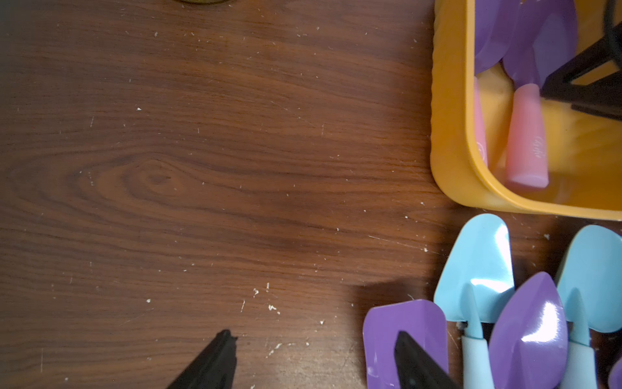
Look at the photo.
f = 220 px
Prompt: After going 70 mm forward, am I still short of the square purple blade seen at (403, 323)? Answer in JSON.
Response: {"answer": false}

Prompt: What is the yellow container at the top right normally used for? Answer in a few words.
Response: Holding or storing things

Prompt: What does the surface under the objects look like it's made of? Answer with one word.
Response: Wood

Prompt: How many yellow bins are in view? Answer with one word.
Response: One

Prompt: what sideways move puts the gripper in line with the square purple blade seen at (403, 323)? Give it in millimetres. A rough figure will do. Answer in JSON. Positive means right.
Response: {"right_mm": 75}

